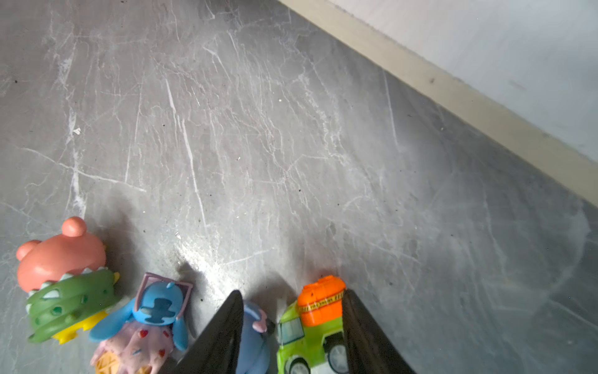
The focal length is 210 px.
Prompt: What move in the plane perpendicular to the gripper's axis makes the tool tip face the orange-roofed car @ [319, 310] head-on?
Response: right by 1.6 cm, then down by 2.0 cm

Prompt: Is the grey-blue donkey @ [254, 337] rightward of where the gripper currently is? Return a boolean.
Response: false

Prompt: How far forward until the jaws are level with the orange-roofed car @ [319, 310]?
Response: ~0.8 cm

